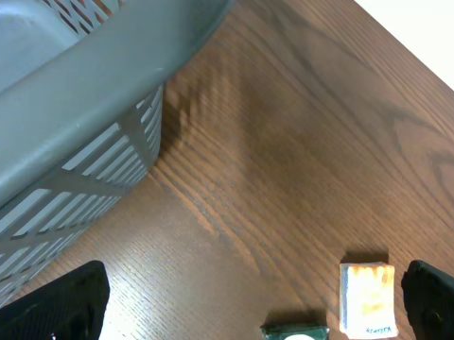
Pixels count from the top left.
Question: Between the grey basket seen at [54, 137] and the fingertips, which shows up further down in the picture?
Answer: the fingertips

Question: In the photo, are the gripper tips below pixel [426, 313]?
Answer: no

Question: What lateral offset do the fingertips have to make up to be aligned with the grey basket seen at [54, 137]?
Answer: left 51 mm

